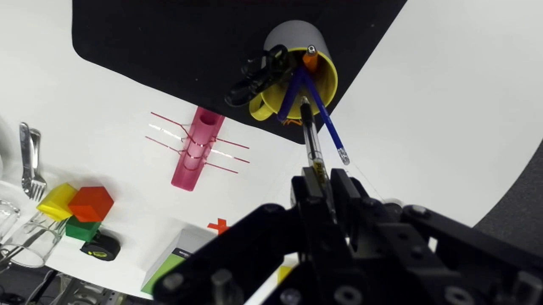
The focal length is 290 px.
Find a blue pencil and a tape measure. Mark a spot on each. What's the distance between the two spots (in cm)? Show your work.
Blue pencil: pixel (324, 117), depth ≈ 31.1 cm
Tape measure: pixel (101, 247), depth ≈ 65.9 cm
Gap in the image plane ≈ 50.6 cm
Depth gap = 65.9 - 31.1 = 34.8 cm
Total distance = √(gap in the image plane² + depth gap²) = √(50.6² + 34.8²) = 61.4 cm
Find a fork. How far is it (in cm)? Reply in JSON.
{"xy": [38, 186], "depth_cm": 58.1}
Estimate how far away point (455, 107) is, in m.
0.415
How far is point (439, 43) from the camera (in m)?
0.363
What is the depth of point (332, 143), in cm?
47.0
